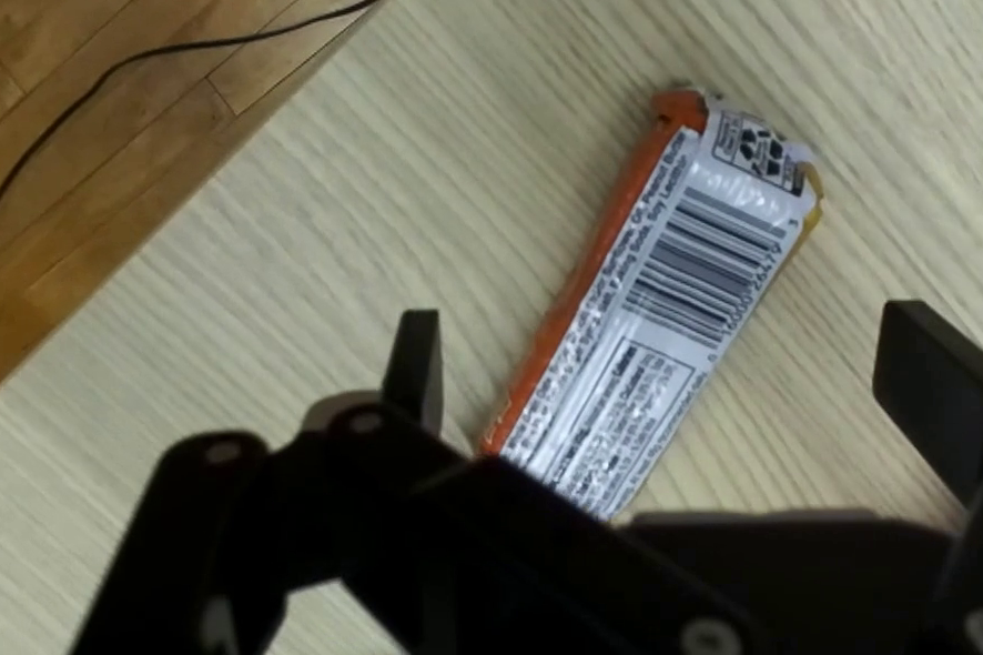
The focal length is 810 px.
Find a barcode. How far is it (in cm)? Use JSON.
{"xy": [715, 257], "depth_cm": 17.8}
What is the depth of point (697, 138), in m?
0.174
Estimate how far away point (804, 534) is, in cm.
9.1
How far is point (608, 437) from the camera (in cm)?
19.7
